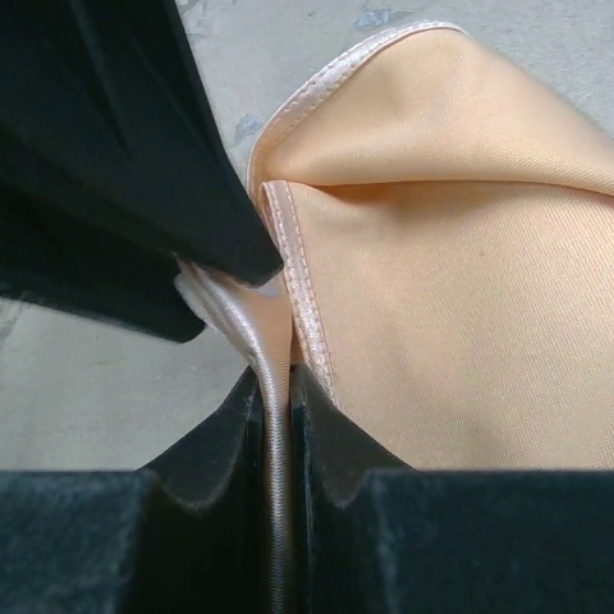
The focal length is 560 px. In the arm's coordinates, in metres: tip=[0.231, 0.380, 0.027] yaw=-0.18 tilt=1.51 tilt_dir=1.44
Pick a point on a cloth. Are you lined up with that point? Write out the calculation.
Cloth: at (530, 297)
Where the gripper would land if it went straight down: (277, 372)
Error right in the image ≈ 0.065 m
Error up in the image ≈ 0.005 m
Image right, in the arm's axes = (cos(yaw), sin(yaw)) = (cos(-0.18), sin(-0.18)) = (0.984, -0.179)
Image up, in the arm's axes = (-sin(yaw), cos(yaw)) = (0.179, 0.984)
Move = error right × image right + error up × image up = 0.065 × (0.984, -0.179) + 0.005 × (0.179, 0.984) = (0.065, -0.007) m
New position = tip + move = (0.231, 0.380) + (0.065, -0.007) = (0.296, 0.373) m
Distance to move = √(0.065² + (-0.007)²) = 0.065 m
Lined up (within 0.02 m)? 0.065 ≥ 0.02, so no
